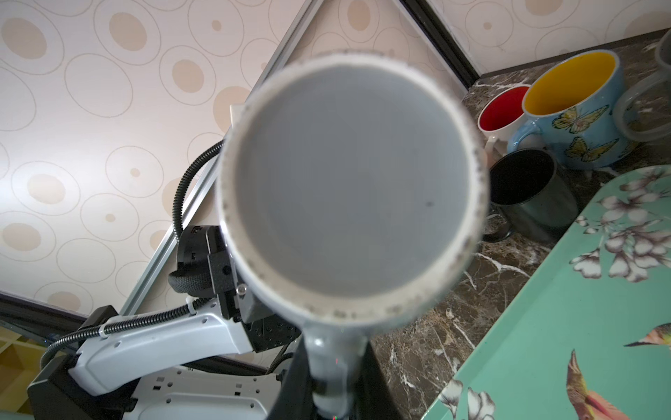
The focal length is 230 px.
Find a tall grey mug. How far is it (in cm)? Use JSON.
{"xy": [550, 212], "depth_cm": 27.9}
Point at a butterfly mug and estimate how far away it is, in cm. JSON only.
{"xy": [592, 140], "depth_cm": 28.0}
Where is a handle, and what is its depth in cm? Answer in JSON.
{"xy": [529, 128], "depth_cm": 30.3}
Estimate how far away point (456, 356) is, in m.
0.338
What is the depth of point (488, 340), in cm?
30.3
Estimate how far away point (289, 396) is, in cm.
6.1
